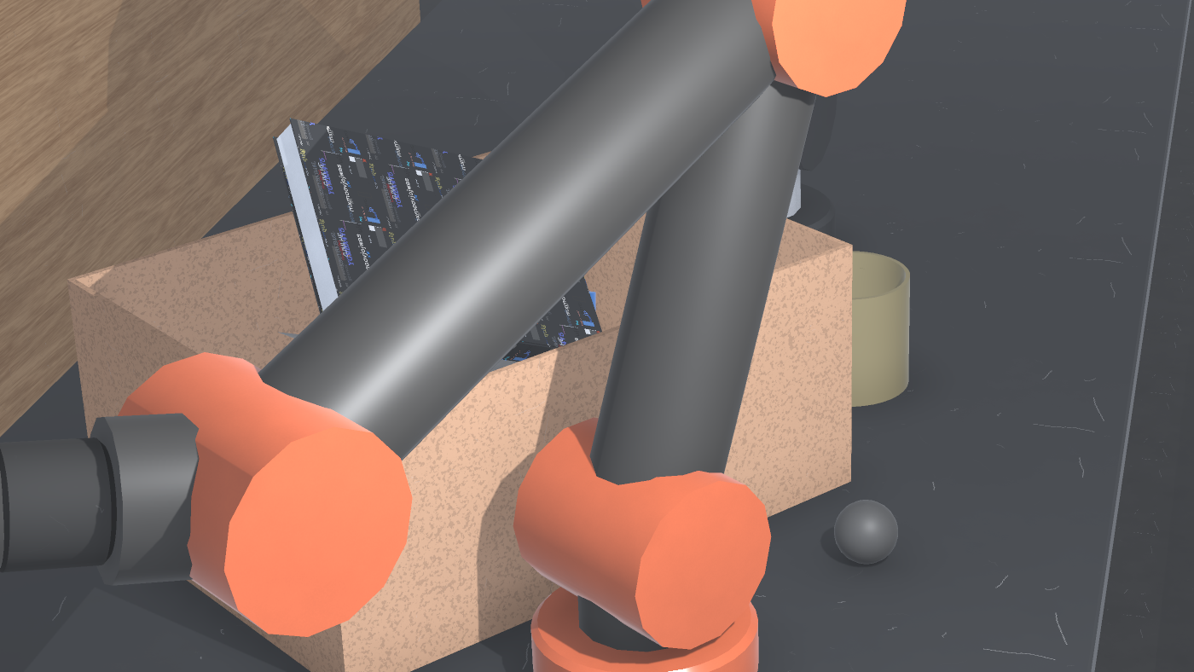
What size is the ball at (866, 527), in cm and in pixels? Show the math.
Physical span ≈ 3.9 cm
Edges: (866, 500), (866, 563)
Span in the image = 563 - 500 = 63 px
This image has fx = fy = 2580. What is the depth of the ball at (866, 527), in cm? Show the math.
Depth = focal length * physical span / span in the image = 2580 * 3.9 / 63 = 159.7 cm
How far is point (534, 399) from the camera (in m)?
1.510
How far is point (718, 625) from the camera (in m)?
1.454
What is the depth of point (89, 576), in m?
1.631
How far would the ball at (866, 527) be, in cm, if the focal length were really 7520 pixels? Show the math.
Depth = focal length * physical span / span in the image = 7520 * 3.9 / 63 = 465.5 cm
